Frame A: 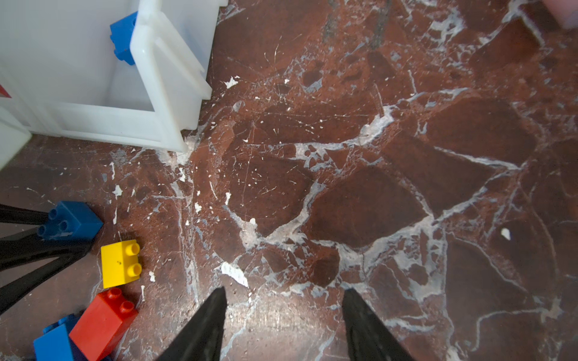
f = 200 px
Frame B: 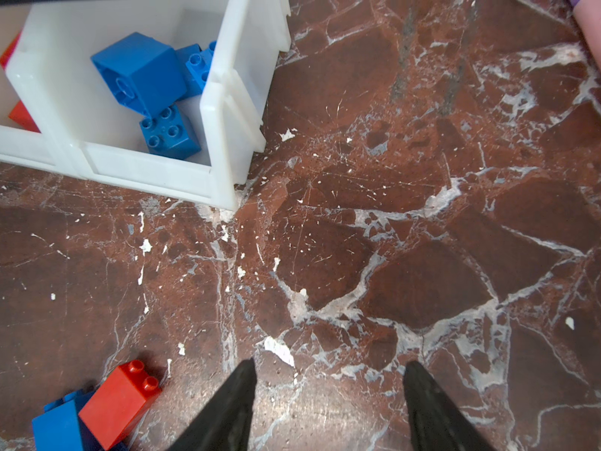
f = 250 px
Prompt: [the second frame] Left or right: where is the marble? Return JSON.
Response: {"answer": "right"}

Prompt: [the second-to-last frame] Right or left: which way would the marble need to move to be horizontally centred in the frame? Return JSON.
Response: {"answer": "left"}

